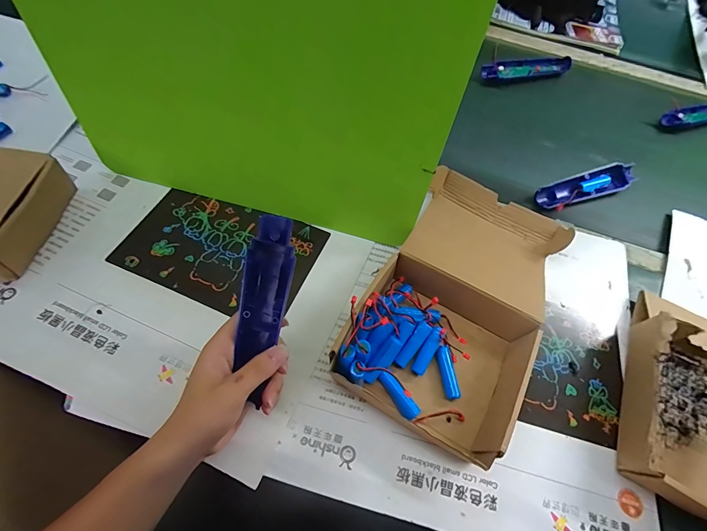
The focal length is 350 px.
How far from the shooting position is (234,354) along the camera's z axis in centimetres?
30.0

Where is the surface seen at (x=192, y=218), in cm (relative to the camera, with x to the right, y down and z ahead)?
(-19.3, -5.6, 42.5)

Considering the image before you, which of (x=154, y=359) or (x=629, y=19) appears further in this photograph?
(x=629, y=19)

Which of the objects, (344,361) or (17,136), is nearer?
(344,361)

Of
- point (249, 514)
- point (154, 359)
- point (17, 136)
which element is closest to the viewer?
point (154, 359)

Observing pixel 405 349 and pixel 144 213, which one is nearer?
pixel 405 349

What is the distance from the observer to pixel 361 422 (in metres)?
0.341

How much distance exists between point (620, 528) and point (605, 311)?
0.217 metres

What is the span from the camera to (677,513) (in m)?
0.364

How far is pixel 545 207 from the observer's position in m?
0.491

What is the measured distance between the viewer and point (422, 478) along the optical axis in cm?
32.1

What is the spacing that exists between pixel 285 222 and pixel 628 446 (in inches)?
14.70

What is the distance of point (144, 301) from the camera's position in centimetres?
37.6

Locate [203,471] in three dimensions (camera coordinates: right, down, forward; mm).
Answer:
(-172, 236, 407)

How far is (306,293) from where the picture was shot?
1.309ft

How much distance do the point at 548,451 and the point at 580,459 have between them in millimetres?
31

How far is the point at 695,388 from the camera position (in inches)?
15.18

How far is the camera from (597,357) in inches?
15.59

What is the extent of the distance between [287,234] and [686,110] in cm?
72.2

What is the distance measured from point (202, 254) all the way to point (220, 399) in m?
0.189

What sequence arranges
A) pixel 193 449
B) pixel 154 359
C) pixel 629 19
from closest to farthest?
pixel 193 449, pixel 154 359, pixel 629 19

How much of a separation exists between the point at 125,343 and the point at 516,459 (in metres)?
0.395

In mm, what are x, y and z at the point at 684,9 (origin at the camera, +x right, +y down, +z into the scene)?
(710, -548, 759)
